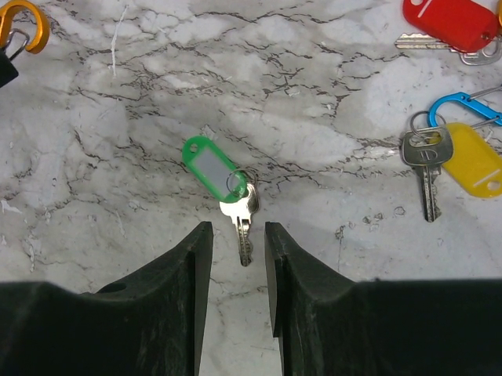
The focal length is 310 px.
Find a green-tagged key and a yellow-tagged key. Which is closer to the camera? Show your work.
Green-tagged key: pixel (205, 160), depth ~ 18.9 cm
Yellow-tagged key: pixel (474, 166), depth ~ 16.1 cm
Depths: 16.1 < 18.9
Closer to the camera: yellow-tagged key
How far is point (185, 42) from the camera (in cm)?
18.4
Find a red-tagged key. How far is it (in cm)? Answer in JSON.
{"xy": [463, 23], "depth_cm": 15.7}
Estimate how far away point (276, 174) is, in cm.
18.5
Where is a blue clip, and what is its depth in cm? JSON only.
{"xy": [467, 101], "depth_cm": 15.9}
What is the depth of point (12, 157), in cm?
21.3
